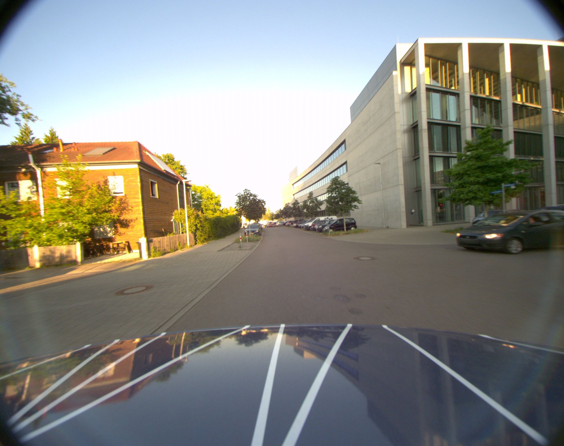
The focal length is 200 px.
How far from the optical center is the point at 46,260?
9.29 meters

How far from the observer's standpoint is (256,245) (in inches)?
569

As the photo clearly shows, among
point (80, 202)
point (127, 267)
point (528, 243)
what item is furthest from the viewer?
point (80, 202)

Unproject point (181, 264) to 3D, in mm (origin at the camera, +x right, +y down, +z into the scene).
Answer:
(-4477, 1751, 8753)

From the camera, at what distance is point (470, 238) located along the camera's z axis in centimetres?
772

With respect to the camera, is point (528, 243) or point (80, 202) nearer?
point (528, 243)

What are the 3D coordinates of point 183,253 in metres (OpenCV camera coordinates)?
(-5.96, 1.71, 11.87)

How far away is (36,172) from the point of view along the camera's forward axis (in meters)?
12.8

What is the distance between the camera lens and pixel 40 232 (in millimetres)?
9634

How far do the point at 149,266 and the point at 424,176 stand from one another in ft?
76.5

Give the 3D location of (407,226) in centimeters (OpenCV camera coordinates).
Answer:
(1354, 12, 2161)

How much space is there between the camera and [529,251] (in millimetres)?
7659

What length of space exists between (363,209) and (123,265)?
25.9 metres

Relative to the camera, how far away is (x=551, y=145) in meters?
20.2

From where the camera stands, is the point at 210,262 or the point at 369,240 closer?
the point at 210,262

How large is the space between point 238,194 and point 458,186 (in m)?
16.5

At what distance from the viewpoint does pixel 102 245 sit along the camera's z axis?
13.1 metres

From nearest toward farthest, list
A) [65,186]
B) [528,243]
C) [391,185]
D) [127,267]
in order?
[528,243] → [127,267] → [65,186] → [391,185]

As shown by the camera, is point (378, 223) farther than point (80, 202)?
Yes

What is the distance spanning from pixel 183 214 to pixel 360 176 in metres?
22.5

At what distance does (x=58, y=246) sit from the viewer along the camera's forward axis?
9849mm

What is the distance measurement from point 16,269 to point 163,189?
914 centimetres

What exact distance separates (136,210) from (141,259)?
5.09 m
